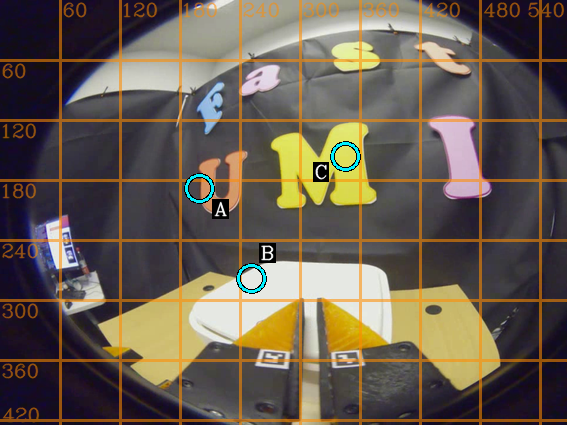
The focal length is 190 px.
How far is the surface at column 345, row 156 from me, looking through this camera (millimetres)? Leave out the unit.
541
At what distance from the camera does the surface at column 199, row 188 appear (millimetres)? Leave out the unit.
893
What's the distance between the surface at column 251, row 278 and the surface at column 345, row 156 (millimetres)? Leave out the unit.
480
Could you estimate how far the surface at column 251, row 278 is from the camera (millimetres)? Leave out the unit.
259
